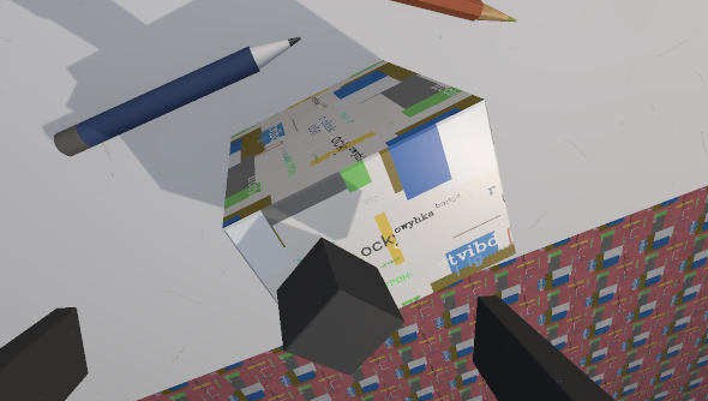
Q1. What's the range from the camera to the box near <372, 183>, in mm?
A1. Close to 118 millimetres.

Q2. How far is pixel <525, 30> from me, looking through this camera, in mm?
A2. 210 millimetres, roughly.

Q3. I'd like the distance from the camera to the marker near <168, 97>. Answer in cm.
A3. Approximately 16.1 centimetres.

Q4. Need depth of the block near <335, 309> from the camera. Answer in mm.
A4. 103 millimetres.

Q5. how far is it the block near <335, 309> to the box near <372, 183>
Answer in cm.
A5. 4.1 centimetres or so.

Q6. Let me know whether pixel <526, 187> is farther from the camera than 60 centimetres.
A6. No

